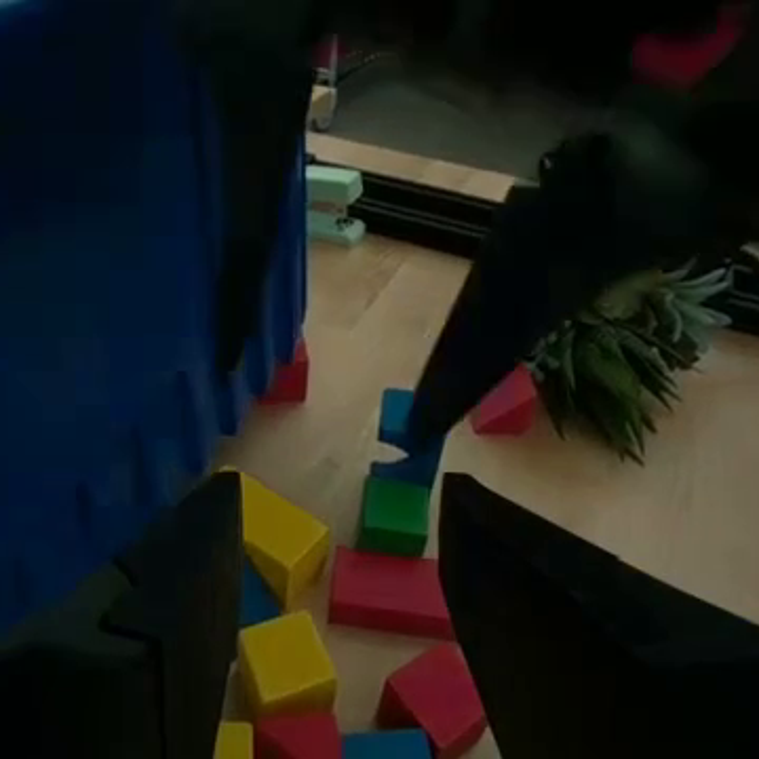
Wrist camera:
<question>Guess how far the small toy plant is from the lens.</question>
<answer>The depth is 37cm.</answer>
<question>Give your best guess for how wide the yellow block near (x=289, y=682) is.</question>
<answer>Close to 3cm.</answer>
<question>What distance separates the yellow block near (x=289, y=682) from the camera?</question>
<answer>Close to 24cm.</answer>
